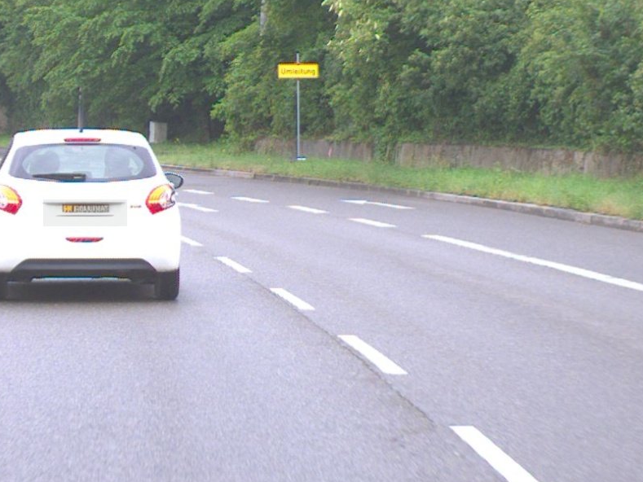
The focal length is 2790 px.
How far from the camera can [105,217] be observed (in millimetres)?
22750

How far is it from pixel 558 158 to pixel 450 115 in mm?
9806

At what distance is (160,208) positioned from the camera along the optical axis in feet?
75.0

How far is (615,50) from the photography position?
157ft

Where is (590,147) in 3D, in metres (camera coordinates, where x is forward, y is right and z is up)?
(52.71, 5.07, 1.74)

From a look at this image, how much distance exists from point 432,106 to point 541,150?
919 cm

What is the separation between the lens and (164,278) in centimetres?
2321

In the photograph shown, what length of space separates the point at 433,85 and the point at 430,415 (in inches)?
1677

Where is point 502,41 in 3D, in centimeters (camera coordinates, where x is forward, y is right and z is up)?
(5455, 354, 388)

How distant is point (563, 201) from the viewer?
1819 inches

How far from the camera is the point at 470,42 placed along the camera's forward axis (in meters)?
57.4

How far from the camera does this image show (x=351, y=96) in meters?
75.2

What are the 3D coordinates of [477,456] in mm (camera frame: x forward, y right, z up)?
(12938, 723, -987)

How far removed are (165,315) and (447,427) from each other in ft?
28.1

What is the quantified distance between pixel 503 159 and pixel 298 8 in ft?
71.1

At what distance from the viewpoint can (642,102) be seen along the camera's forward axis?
4802 centimetres

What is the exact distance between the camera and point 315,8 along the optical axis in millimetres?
79455

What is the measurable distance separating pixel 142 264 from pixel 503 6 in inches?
1304
